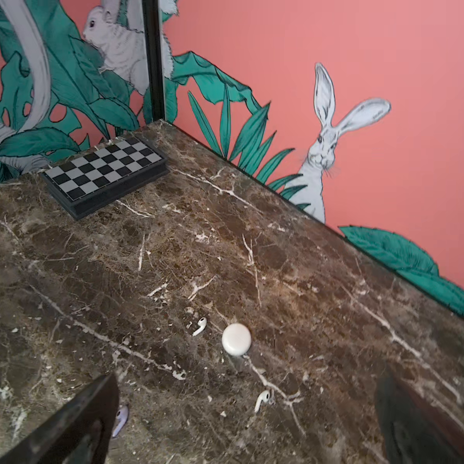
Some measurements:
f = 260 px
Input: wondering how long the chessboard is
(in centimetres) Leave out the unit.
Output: 24.8
